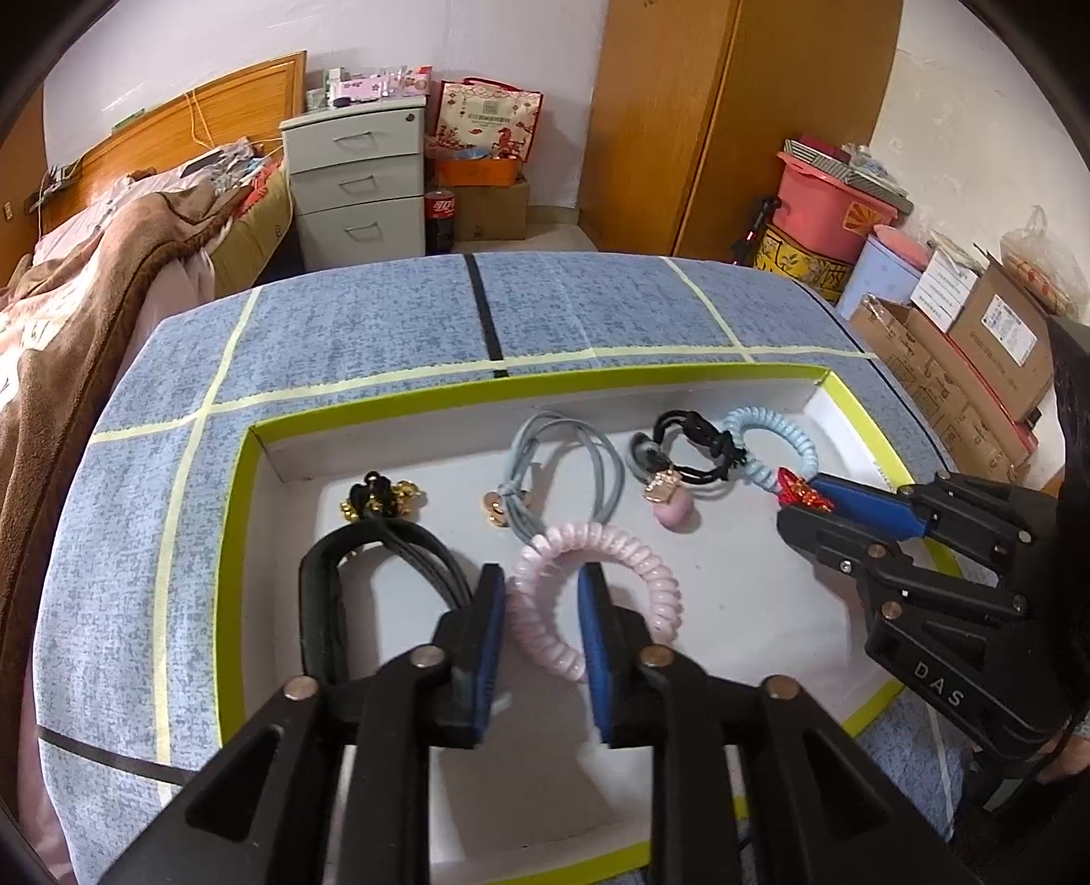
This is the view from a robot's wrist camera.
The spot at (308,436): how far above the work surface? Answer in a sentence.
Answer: Relative to the work surface, the height of the spot at (308,436) is 21 mm.
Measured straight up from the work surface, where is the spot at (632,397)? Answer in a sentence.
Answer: Measured up from the work surface, the spot at (632,397) is at 18 mm.
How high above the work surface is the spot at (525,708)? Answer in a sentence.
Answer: Relative to the work surface, the height of the spot at (525,708) is 0 mm.
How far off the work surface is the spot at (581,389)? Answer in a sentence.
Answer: The spot at (581,389) is 24 mm above the work surface.
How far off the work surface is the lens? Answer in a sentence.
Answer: The lens's height over the work surface is 132 mm.
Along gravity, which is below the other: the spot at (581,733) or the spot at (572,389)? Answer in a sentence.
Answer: The one that's lower is the spot at (581,733).
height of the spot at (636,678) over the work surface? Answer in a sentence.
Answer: Relative to the work surface, the height of the spot at (636,678) is 48 mm.
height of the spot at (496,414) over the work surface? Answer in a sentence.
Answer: Measured up from the work surface, the spot at (496,414) is at 18 mm.
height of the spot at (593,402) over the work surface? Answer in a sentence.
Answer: Relative to the work surface, the height of the spot at (593,402) is 17 mm.
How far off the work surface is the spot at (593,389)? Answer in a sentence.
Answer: Measured up from the work surface, the spot at (593,389) is at 23 mm.
